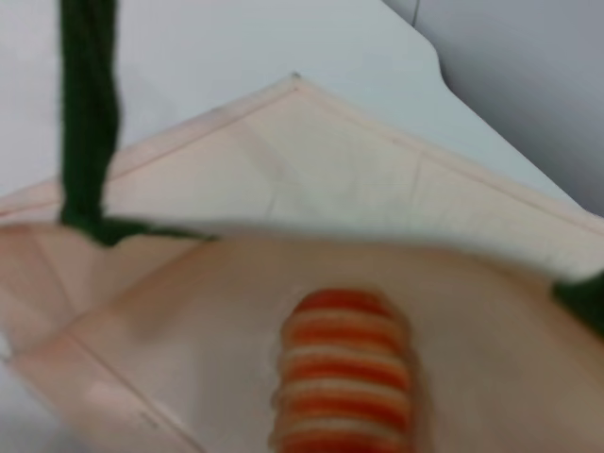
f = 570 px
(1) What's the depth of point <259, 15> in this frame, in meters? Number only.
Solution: 0.494
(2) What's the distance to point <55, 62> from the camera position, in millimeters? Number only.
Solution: 453
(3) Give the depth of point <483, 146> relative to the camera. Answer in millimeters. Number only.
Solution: 403
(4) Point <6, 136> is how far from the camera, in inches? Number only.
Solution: 15.9
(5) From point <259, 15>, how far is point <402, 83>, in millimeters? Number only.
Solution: 144
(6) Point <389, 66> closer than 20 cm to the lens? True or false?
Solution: False
